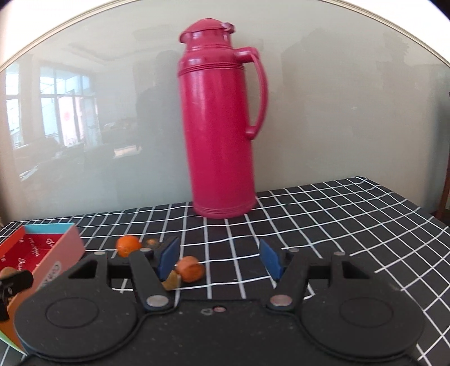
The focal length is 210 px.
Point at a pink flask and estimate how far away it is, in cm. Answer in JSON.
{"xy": [221, 120], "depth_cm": 34.3}
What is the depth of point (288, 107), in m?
0.456
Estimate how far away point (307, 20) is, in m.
0.376
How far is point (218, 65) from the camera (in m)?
0.305
